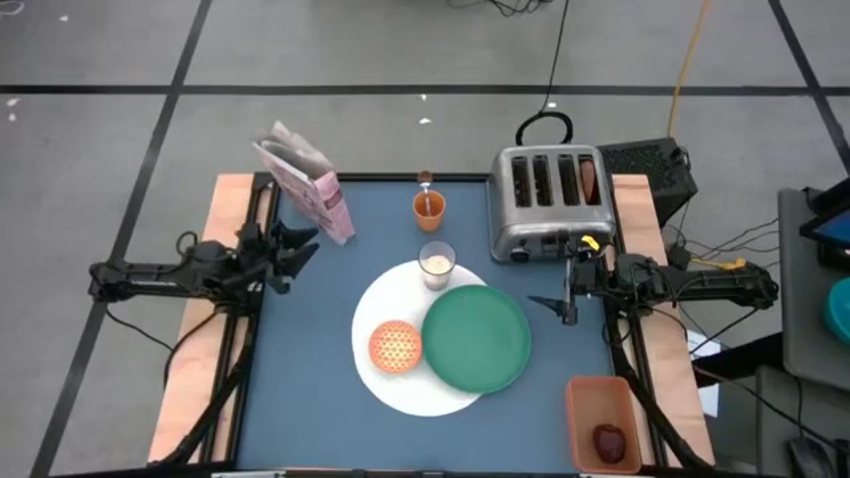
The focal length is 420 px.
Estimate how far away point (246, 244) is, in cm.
77.4
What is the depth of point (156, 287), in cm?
90.1
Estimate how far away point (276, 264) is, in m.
0.778
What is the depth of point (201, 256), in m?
0.750
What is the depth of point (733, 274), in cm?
84.3
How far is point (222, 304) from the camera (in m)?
0.915
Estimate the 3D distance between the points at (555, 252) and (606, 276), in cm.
10.9
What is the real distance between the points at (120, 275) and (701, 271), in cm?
116.2
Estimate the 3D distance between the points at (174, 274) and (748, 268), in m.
1.143
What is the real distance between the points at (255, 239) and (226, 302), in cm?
22.3
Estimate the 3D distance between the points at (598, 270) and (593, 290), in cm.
7.0
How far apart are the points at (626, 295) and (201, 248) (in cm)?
82.1
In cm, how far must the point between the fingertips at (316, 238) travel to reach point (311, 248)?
3.3
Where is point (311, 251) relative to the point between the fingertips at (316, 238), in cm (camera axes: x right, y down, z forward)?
-0.4, 2.5, -2.2
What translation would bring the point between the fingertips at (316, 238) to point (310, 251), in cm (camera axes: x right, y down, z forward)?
-0.7, 2.5, -2.4
